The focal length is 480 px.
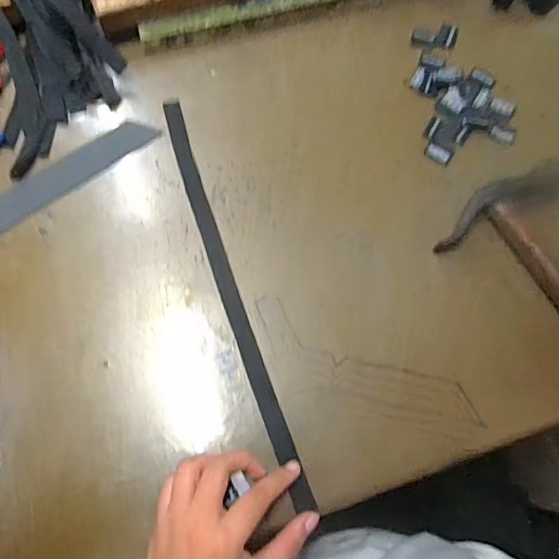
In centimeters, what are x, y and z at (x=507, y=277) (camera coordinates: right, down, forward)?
(18.8, 0.1, 42.3)

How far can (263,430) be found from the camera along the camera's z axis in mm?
359

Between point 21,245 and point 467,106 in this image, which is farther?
point 467,106

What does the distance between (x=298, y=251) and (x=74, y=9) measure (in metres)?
0.289

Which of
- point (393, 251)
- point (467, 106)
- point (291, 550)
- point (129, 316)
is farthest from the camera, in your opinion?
point (467, 106)

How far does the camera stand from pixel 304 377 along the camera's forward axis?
376 millimetres

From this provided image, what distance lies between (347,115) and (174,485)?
0.354 metres

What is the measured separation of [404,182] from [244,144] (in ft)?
0.485

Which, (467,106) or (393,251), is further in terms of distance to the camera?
(467,106)

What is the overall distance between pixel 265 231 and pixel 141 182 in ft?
0.387

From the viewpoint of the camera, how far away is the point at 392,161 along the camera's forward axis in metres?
0.452

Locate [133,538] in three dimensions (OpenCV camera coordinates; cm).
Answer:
(-10.8, 19.2, 33.0)

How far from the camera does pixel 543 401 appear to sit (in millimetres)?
391

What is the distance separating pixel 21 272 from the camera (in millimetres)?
377

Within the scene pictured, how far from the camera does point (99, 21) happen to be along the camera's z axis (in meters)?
0.430

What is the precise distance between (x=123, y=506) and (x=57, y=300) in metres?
0.170

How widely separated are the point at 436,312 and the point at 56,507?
0.337 metres

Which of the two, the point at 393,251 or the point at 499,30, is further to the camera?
the point at 499,30

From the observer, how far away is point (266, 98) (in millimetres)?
458

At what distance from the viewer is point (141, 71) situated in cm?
45.3

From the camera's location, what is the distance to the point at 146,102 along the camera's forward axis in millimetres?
443

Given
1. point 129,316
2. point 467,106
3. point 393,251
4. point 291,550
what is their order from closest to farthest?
point 291,550 → point 129,316 → point 393,251 → point 467,106

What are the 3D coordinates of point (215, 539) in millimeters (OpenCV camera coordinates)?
(-41, 163, 285)
